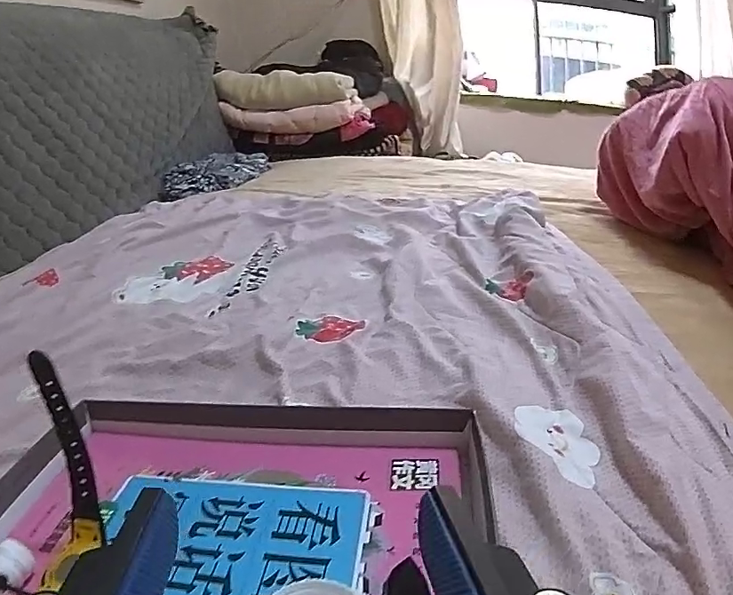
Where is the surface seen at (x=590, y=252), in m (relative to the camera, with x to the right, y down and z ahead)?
(0.365, -0.079, 0.836)

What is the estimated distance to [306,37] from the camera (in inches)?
105.16

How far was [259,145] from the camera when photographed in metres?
1.95

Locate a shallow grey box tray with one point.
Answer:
(472, 448)

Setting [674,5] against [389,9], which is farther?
[674,5]

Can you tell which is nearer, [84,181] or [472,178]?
[84,181]

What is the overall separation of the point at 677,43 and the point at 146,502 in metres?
3.93

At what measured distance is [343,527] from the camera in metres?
0.30

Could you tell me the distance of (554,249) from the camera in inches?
27.66

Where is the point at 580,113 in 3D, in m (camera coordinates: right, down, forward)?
(1.185, -1.024, 2.720)

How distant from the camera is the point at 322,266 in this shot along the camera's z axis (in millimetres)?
726

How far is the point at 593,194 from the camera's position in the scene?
126.7 cm

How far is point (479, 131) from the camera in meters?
2.84

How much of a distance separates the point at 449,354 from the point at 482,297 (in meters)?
0.14

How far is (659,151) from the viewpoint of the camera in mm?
774

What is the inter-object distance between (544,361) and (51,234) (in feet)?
3.17

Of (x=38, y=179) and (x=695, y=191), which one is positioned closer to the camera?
(x=695, y=191)

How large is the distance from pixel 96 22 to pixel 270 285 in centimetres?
109.7
